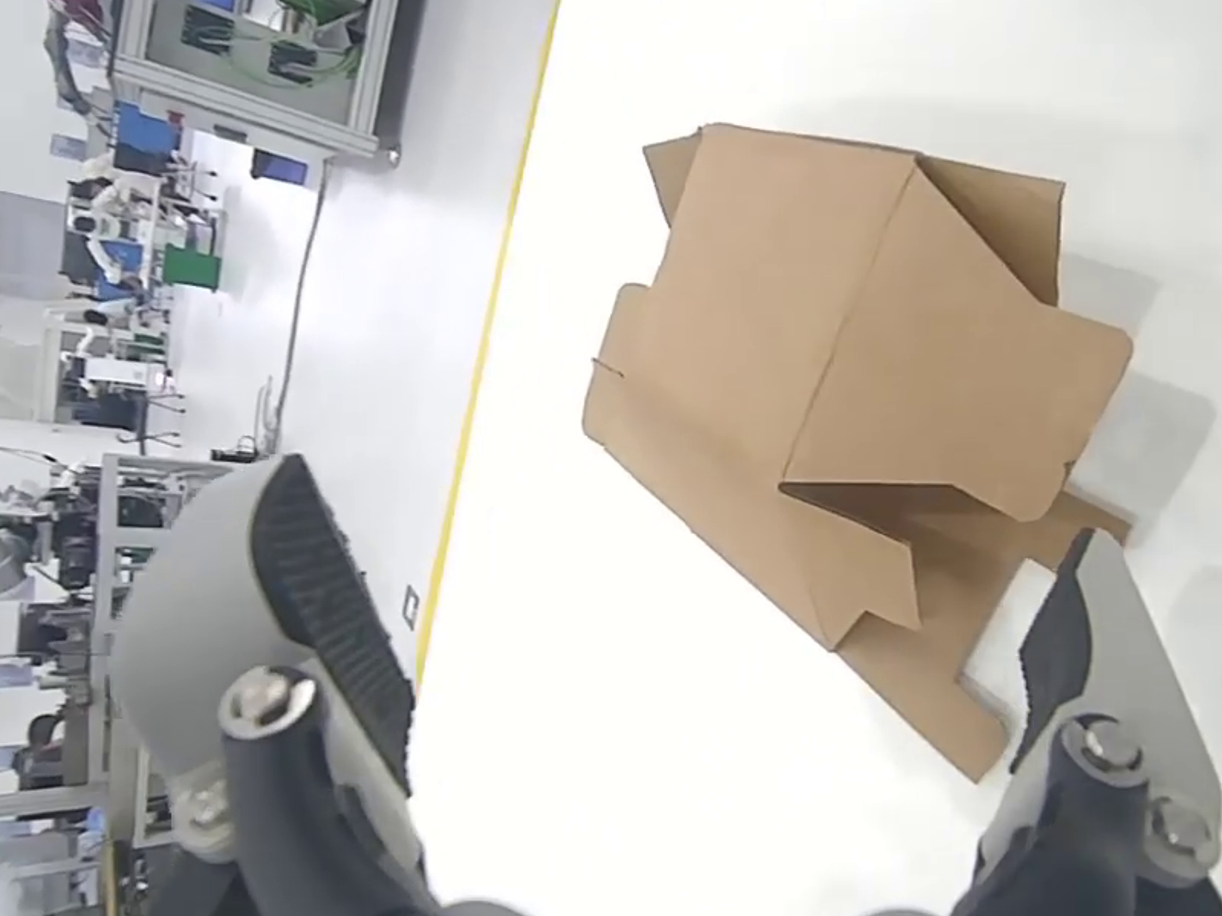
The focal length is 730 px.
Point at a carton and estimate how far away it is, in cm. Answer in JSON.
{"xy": [849, 375], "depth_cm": 16.8}
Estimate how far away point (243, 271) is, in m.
5.012
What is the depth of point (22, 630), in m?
4.156
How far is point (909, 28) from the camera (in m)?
0.232
